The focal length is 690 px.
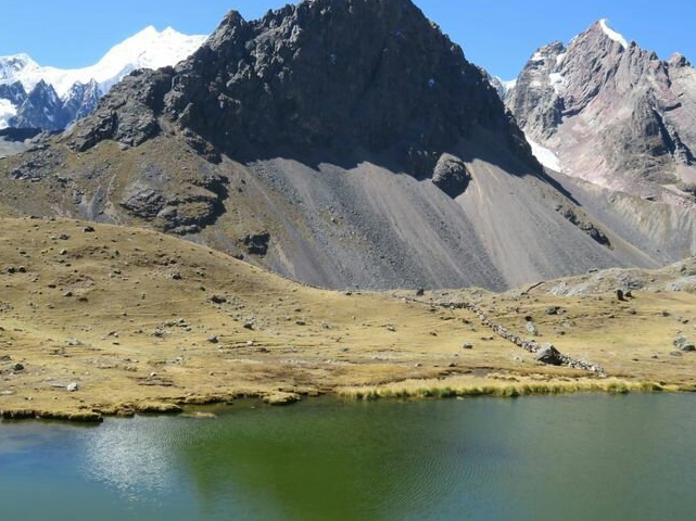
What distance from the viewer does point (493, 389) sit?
75227 millimetres

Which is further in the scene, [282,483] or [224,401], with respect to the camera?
[224,401]

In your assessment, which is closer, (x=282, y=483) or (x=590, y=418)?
(x=282, y=483)

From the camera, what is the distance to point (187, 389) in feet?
216

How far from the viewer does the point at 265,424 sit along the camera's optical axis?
57399 mm

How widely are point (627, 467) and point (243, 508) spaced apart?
2818cm

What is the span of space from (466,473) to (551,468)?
6.78 meters

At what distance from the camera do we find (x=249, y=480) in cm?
4303

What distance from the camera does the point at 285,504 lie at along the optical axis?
39.2 metres

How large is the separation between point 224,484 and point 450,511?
13554mm

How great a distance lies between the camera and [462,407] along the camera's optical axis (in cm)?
6828

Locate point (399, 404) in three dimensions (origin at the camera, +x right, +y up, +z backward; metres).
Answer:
(5.01, -14.23, -68.36)

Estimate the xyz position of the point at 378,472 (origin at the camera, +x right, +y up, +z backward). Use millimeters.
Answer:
(1989, -14025, -45769)

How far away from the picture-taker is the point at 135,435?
5124cm

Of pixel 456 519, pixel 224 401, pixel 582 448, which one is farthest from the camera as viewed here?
pixel 224 401

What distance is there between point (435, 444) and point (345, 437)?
7.04 metres

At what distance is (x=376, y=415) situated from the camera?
6313 cm

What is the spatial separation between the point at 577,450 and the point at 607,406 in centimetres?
2018

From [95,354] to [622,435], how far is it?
5321cm

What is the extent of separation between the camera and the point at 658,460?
51.6m

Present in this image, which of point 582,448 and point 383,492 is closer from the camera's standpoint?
point 383,492

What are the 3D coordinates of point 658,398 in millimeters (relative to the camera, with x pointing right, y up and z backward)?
(34153, -15293, -76811)

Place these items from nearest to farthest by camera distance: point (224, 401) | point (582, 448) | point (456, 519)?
point (456, 519) → point (582, 448) → point (224, 401)
